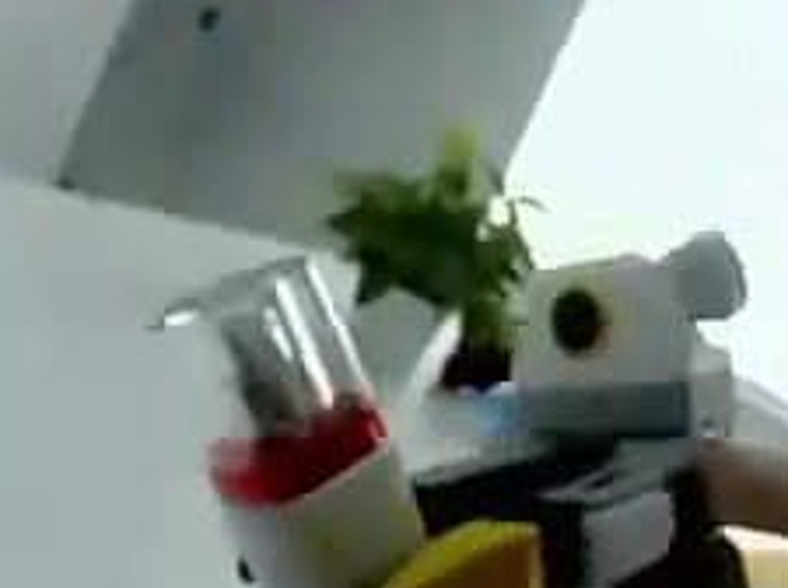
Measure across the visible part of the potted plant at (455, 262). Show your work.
True span ≈ 28.3 cm
Endpoints: (358, 305), (522, 234)
Apparent span = √((522 - 358)² + (305 - 234)²) = 179 px
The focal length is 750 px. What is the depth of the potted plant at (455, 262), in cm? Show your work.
Distance = focal length × true span / apparent span = 750 × 28.3 / 179 = 118.6 cm
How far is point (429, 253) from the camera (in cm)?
110.0
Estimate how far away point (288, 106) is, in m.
3.121
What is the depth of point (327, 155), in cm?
299.3
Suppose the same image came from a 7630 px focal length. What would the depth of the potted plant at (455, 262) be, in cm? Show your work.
Distance = focal length × true span / apparent span = 7630 × 28.3 / 179 = 1206.3 cm
